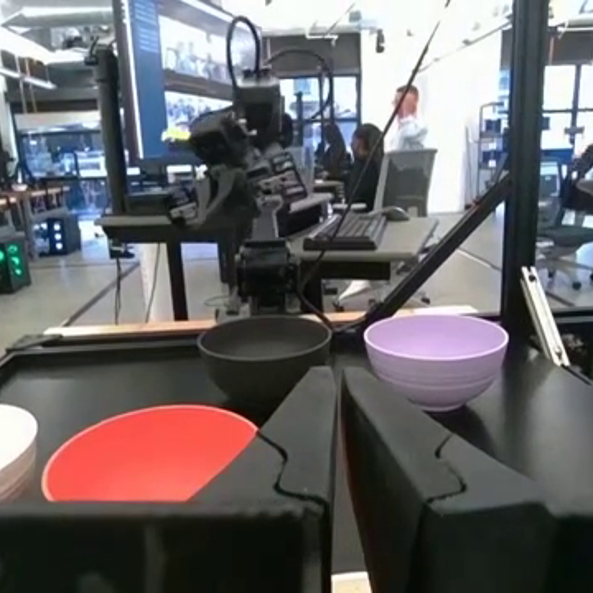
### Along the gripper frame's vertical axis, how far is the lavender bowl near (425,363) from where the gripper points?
176 millimeters down

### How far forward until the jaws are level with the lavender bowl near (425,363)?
around 367 millimeters

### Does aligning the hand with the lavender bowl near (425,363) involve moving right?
yes

